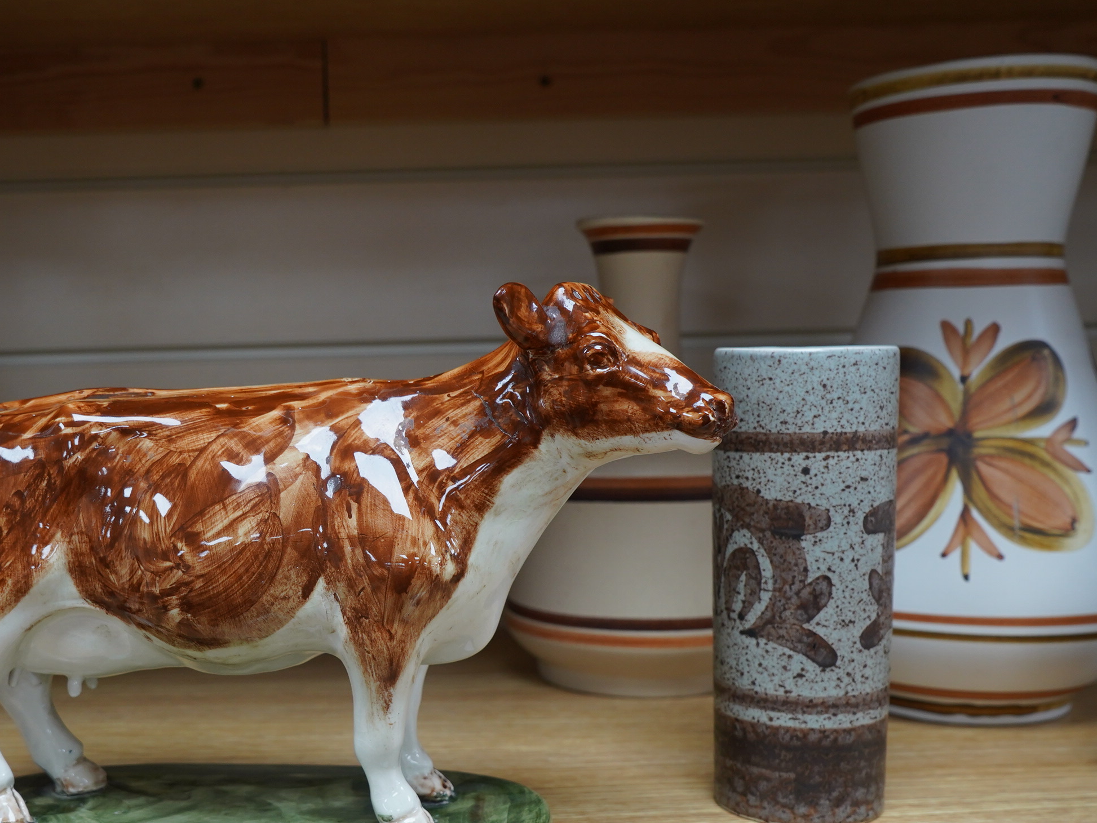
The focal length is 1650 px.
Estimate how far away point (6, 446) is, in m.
0.496
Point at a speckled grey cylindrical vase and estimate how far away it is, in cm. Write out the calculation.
Pixel: (803, 581)
Endpoints: (800, 822), (810, 347)
Size in the image = sqrt((810 - 800)^2 + (822 - 347)^2) = 475 px
Actual size: about 14.8 cm
Distance = focal length * actual size / size in the image = 1650 * 14.8 / 475 = 51.4 cm
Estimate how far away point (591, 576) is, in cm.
65.1
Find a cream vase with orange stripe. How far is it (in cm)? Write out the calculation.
Pixel: (995, 389)
Endpoints: (969, 63), (1015, 720)
Size in the image = sqrt((1015 - 969)^2 + (720 - 63)^2) = 659 px
Actual size: about 23.7 cm
Distance = focal length * actual size / size in the image = 1650 * 23.7 / 659 = 59.3 cm
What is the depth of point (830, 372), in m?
0.506
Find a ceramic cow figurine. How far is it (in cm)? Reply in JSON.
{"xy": [286, 529], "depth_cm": 47.5}
